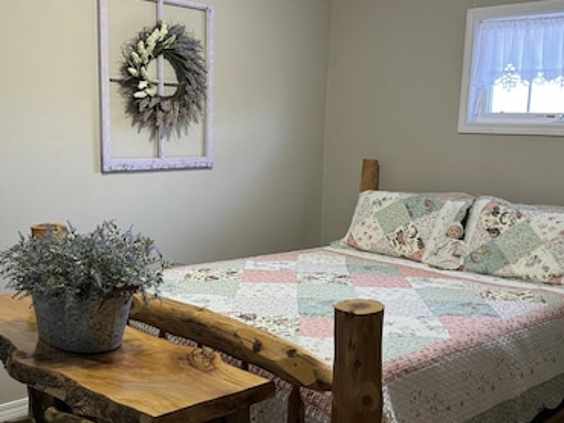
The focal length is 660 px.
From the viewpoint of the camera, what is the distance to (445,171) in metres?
3.80

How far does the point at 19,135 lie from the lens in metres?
2.91

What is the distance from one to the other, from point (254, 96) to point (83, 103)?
3.67ft

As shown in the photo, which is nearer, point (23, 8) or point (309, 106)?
point (23, 8)

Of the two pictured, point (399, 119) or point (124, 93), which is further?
point (399, 119)

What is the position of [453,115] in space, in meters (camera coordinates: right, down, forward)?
(0.96, -0.54, 3.76)

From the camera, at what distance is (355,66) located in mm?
4179

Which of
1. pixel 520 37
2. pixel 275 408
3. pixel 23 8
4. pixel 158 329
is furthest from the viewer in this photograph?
pixel 520 37

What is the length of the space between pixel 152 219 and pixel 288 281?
38.0 inches

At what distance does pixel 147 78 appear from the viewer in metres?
3.30

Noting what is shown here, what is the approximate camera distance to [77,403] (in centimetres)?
148

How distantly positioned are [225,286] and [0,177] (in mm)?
1103

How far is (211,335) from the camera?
185cm

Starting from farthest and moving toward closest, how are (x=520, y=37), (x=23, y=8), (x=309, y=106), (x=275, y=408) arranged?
(x=309, y=106)
(x=520, y=37)
(x=23, y=8)
(x=275, y=408)

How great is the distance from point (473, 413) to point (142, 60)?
2211mm

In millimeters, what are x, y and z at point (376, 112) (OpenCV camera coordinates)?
(579, -608, 4083)

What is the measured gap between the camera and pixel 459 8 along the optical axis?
12.1 feet

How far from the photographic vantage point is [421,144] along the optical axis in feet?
12.8

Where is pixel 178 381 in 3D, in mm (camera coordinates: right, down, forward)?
(-244, 398, 1544)

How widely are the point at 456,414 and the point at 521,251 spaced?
1.24 meters

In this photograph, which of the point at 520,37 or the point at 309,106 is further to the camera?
the point at 309,106

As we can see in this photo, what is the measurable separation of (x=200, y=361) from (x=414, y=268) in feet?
5.99

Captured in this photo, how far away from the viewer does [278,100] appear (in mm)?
4046
